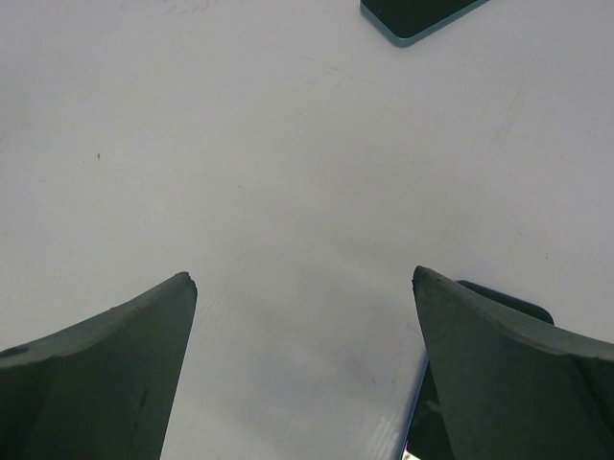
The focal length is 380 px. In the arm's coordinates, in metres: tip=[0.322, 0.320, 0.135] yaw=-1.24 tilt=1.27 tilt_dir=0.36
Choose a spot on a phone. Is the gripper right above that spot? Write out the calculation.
Phone: pixel (406, 21)
Going straight down, the gripper lands at: (323, 325)
Error right in the picture ≈ 0.082 m
Error up in the picture ≈ 0.267 m
Picture right, in the arm's axes = (cos(yaw), sin(yaw)) = (cos(-1.24), sin(-1.24)) = (0.325, -0.946)
Picture up, in the arm's axes = (-sin(yaw), cos(yaw)) = (0.946, 0.325)
Move = error right * picture right + error up * picture up = 0.082 * (0.325, -0.946) + 0.267 * (0.946, 0.325) = (0.279, 0.009) m
Target = tip + move = (0.322, 0.320) + (0.279, 0.009) = (0.601, 0.329) m
Length of the move = sqrt(0.279^2 + 0.009^2) = 0.279 m
Lined up (within 0.02 m)? 0.279 >= 0.02, so no
